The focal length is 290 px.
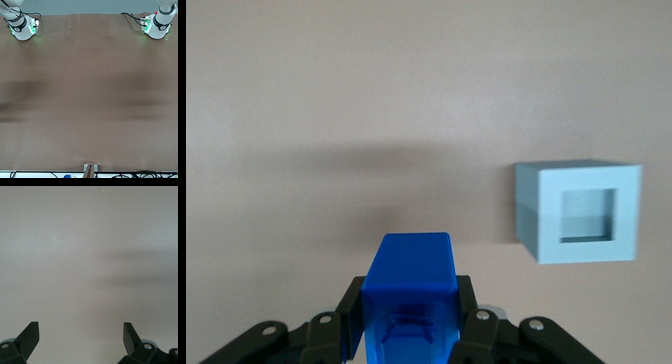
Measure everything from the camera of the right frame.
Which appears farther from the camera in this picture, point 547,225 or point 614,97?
point 614,97

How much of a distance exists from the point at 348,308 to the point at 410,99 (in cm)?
25.9

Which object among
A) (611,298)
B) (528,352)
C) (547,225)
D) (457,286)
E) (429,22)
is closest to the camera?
(528,352)

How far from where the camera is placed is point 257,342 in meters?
0.094

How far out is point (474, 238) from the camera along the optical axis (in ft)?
1.164

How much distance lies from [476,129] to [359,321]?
0.255 metres

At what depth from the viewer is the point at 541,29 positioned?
0.321 m

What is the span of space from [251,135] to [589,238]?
14.95 inches

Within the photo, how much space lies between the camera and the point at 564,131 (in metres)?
0.337

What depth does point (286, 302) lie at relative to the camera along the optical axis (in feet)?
1.200

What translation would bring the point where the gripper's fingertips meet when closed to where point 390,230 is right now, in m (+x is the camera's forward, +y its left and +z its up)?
(0.198, 0.040, -0.004)

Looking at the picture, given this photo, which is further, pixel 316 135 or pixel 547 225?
pixel 316 135

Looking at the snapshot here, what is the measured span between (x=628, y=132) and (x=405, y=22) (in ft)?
0.930

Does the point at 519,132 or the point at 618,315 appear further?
the point at 618,315

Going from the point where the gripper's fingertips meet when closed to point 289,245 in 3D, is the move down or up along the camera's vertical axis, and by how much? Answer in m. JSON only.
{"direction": "down", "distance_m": 0.024}

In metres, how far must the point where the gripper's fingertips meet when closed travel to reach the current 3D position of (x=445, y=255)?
0.022

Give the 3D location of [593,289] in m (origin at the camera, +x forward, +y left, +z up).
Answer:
(0.366, -0.203, -0.135)

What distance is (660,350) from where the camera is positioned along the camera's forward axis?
0.378 m

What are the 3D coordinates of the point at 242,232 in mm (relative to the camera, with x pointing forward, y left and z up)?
(352, 230, -61)

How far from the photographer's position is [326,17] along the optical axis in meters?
0.317

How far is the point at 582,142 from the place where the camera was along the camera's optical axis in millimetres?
339

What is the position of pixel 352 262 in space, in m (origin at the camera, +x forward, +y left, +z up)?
(0.358, 0.098, -0.099)

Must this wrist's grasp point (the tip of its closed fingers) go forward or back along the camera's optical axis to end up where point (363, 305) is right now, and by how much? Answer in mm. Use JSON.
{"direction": "back", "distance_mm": 23}

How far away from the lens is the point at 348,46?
12.67 inches

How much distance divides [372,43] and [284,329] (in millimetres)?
301

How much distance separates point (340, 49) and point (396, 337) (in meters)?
0.306

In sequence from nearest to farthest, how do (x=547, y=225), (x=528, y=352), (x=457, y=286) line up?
(x=528, y=352), (x=457, y=286), (x=547, y=225)
